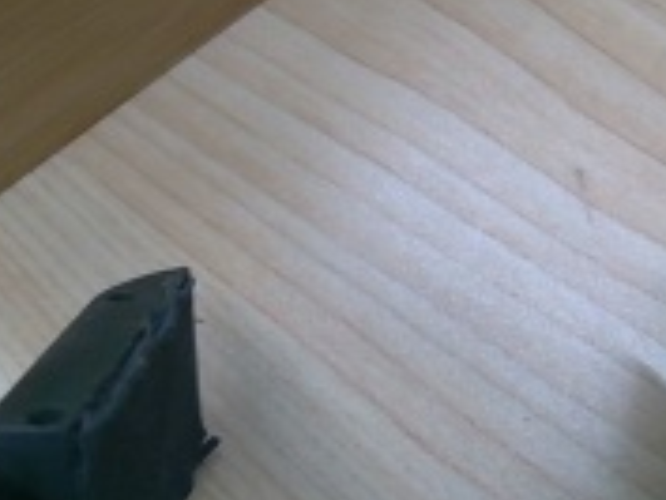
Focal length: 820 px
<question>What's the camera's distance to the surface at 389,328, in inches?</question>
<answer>4.4 in</answer>
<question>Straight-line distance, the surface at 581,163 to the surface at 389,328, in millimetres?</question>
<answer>40 mm</answer>
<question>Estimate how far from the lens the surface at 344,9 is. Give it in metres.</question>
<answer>0.142 m</answer>
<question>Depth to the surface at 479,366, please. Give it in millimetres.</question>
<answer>108 mm</answer>
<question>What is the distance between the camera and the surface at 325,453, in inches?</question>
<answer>4.1 in</answer>
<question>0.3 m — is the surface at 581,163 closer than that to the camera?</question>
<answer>yes</answer>
